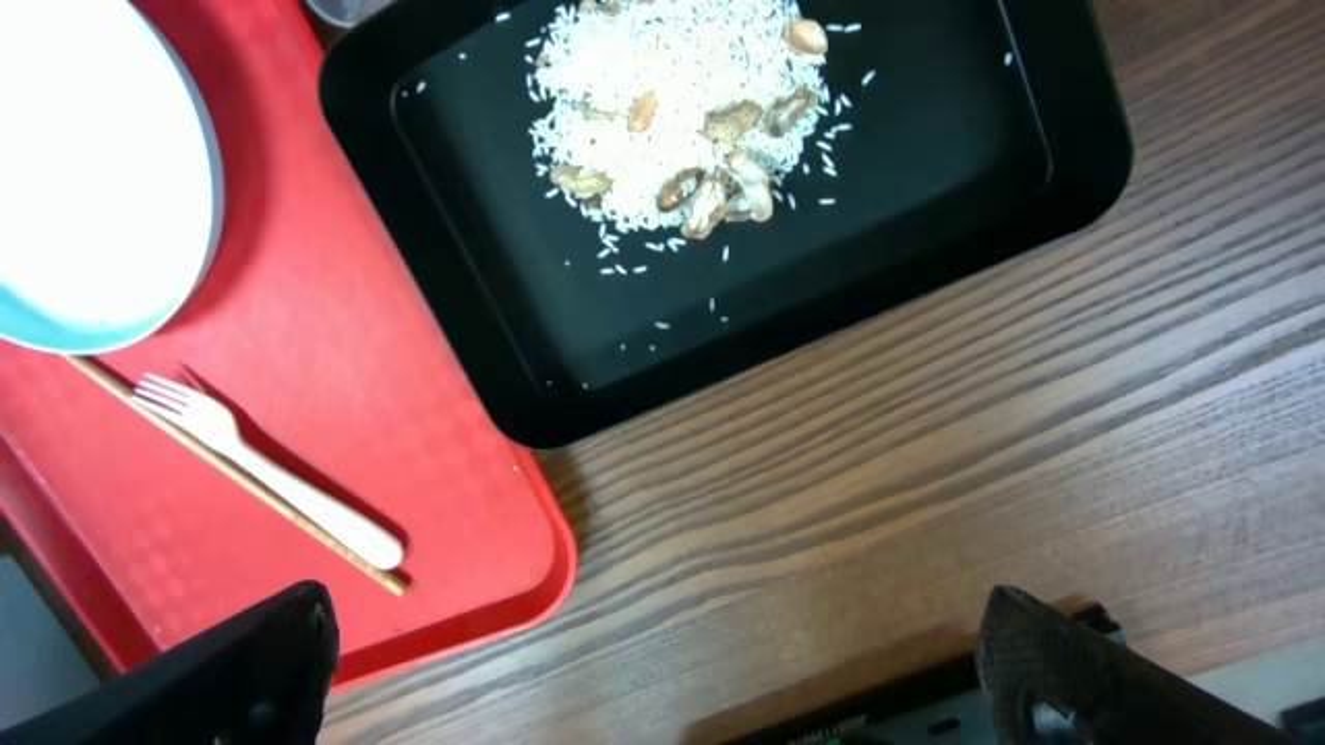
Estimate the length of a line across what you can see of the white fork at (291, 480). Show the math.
Real size ≈ 16.5 cm
Edges: (142, 378), (402, 557)
Size in pixels = √((402 − 142)² + (557 − 378)²) = 316 px
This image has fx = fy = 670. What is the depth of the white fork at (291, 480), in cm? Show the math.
Distance from the camera = focal length × real size / size in pixels = 670 × 16.5 / 316 = 35.0 cm
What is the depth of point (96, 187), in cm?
32.1
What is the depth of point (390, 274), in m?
0.321
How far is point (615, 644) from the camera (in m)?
0.369
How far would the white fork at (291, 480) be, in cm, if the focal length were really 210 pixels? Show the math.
Distance from the camera = focal length × real size / size in pixels = 210 × 16.5 / 316 = 11.0 cm
